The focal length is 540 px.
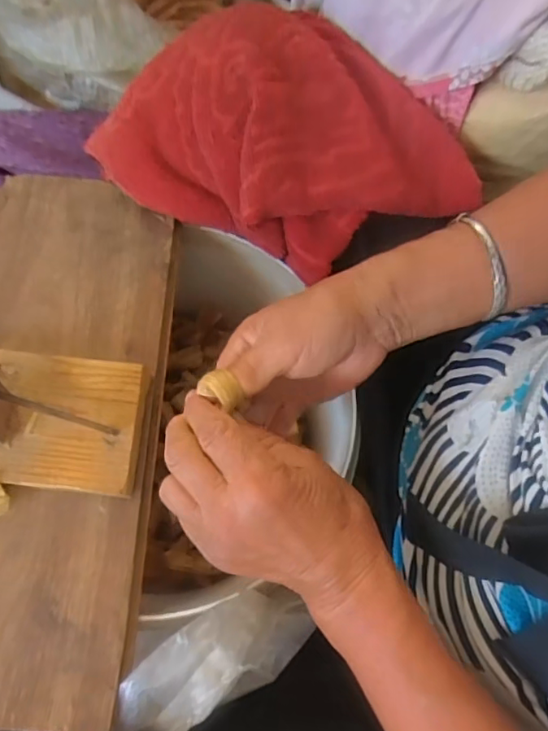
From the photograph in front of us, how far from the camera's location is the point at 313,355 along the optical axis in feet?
1.001

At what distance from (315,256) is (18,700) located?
1.152 feet

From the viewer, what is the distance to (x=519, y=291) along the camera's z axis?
1.106 feet

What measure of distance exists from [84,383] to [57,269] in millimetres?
105

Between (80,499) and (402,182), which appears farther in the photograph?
(402,182)

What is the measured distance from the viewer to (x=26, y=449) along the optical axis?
340mm

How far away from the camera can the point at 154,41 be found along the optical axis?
2.077 ft

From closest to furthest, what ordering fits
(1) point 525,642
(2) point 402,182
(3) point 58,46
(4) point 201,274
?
1. (1) point 525,642
2. (2) point 402,182
3. (4) point 201,274
4. (3) point 58,46

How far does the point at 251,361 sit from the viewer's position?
12.04 inches

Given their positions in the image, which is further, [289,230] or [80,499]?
[289,230]

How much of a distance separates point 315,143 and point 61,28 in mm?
386

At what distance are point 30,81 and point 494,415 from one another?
0.635 m

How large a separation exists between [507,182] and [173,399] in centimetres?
32.7

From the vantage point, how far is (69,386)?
14.01 inches

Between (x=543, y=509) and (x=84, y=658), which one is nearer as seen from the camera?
(x=543, y=509)

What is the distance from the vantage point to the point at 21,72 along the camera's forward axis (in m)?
0.640

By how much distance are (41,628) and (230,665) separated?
0.125 m

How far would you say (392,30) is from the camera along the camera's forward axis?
0.394 metres

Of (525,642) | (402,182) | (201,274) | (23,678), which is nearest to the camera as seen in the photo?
(525,642)

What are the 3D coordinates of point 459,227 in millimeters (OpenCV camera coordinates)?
(107, -79, 329)

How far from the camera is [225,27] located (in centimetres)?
38.8

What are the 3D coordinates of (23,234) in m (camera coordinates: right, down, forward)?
(-0.192, -0.100, 0.415)

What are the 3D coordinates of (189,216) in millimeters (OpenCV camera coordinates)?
(-66, -114, 430)
